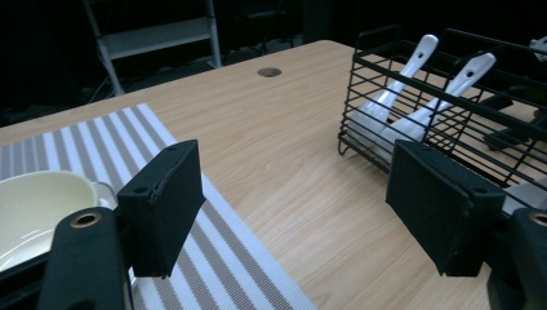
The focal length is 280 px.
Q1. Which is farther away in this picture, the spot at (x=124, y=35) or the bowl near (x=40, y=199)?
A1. the spot at (x=124, y=35)

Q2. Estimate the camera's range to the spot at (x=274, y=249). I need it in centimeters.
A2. 25.5 centimeters

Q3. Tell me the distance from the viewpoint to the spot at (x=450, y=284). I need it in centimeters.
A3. 22.7 centimeters

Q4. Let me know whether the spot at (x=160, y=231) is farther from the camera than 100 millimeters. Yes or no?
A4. no

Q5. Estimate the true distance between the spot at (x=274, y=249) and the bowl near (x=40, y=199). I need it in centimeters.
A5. 20.9 centimeters

